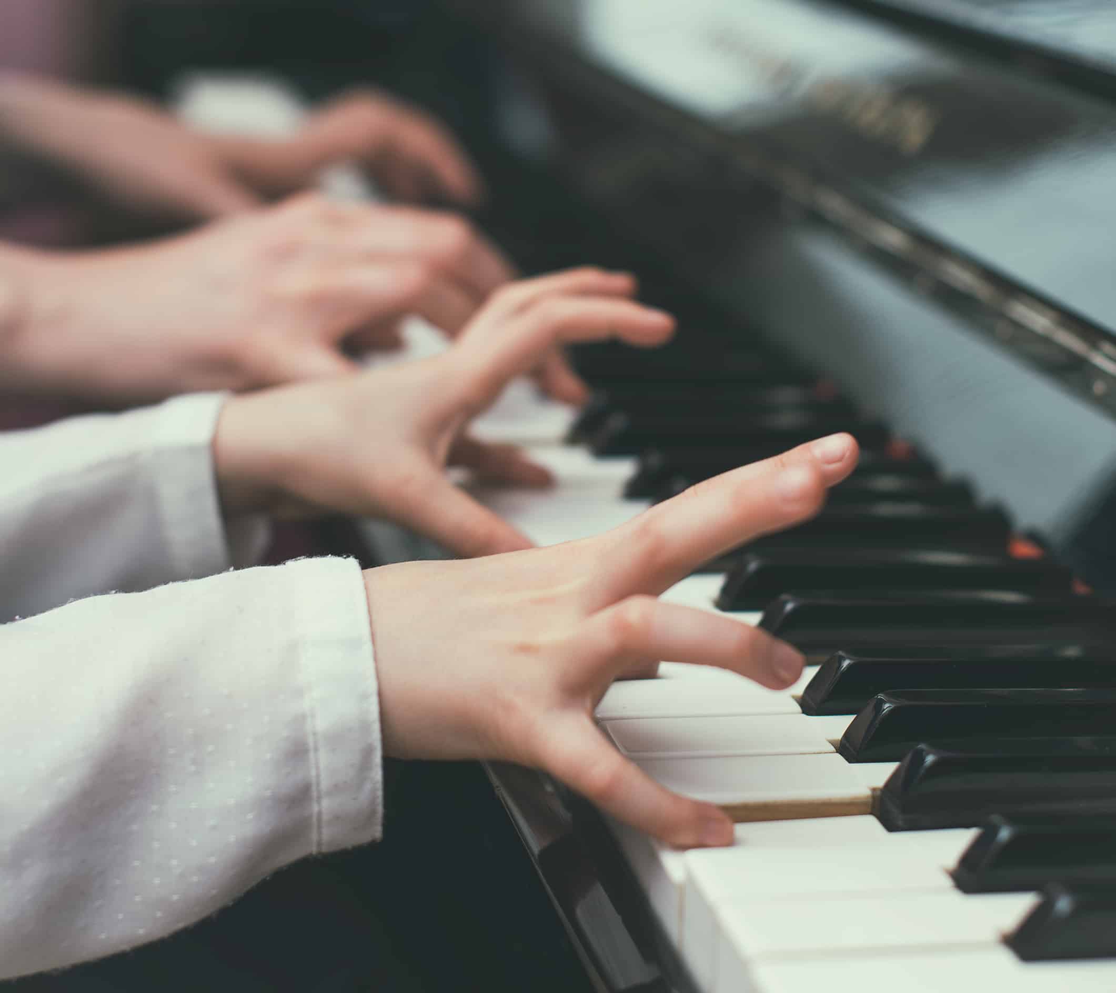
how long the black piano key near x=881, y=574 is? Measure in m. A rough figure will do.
0.09
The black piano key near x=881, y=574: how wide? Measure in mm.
10
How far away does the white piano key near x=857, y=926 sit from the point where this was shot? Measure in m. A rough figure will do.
0.32
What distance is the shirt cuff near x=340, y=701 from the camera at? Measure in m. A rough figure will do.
0.37
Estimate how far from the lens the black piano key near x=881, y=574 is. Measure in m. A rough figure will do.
0.45
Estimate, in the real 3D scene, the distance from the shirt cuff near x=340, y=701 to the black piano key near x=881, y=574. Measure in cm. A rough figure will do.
15
